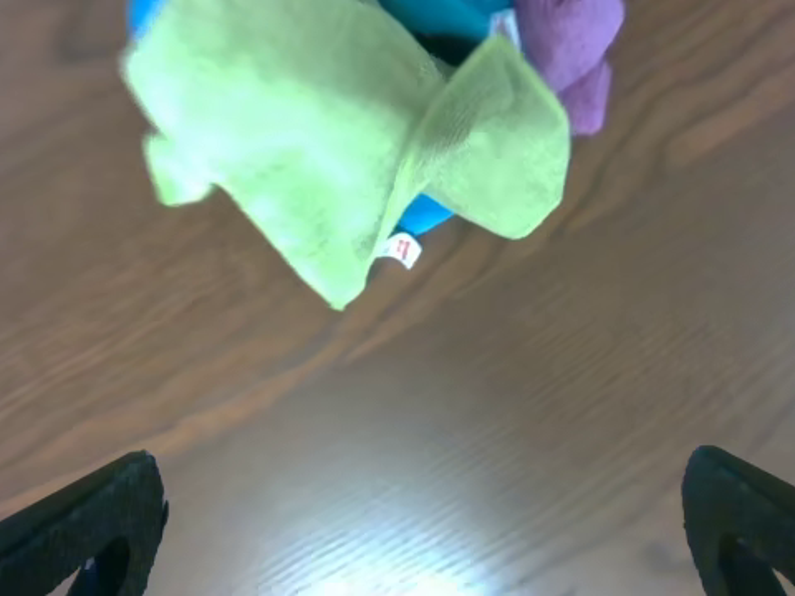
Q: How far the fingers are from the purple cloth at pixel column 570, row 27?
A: 8.8 in
